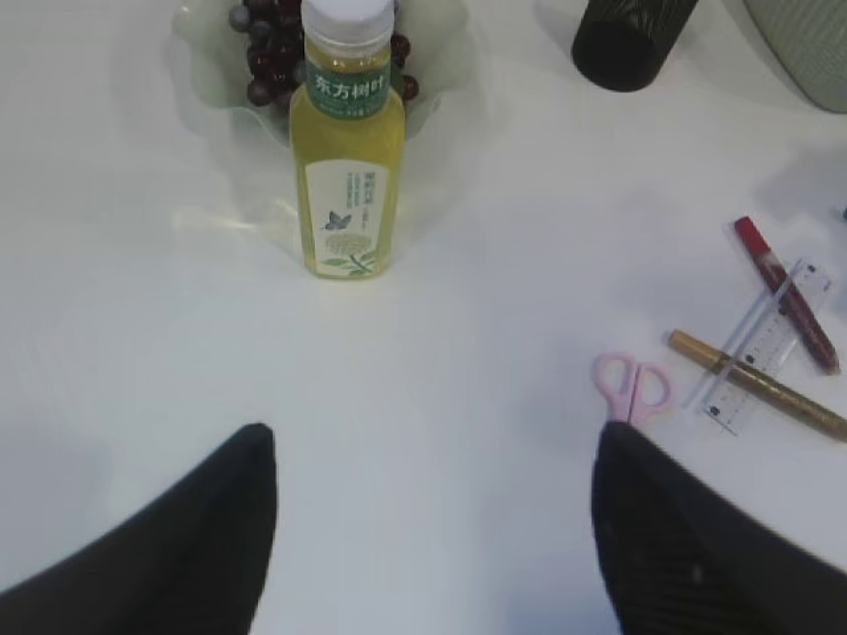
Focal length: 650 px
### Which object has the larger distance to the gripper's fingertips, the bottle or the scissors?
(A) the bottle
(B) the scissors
(B) the scissors

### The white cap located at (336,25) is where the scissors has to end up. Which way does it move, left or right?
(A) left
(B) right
(A) left

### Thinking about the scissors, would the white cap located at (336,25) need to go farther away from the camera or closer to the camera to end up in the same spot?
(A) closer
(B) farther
(B) farther

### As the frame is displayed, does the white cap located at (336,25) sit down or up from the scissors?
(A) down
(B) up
(B) up

